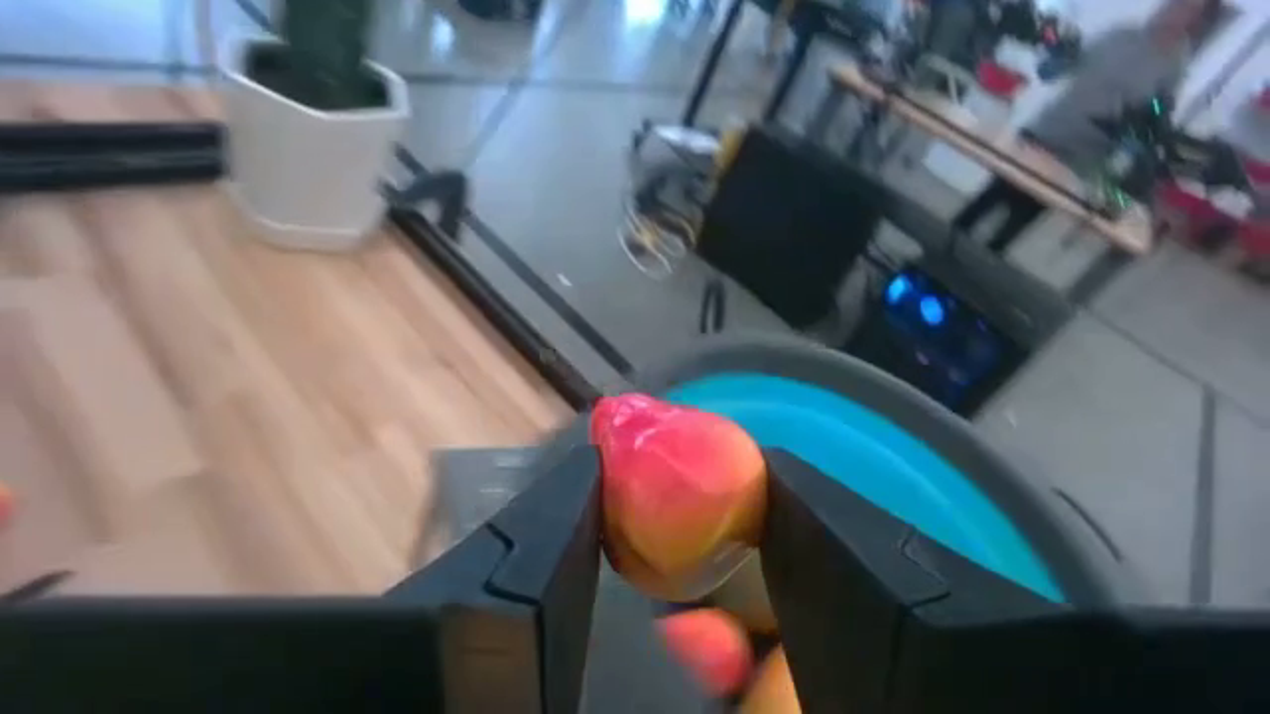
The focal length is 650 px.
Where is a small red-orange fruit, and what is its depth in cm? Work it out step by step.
Position in the image: (675, 492)
Edge pixels: (673, 406), (696, 597)
Apparent span = sqrt((696 - 673)**2 + (597 - 406)**2) = 192 px
True span ~ 3.0 cm
Distance from the camera = focal length * true span / apparent span = 650 * 3.0 / 192 = 10.2 cm
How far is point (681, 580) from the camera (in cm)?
9.4
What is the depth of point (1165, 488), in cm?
269.0
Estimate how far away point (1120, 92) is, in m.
2.30
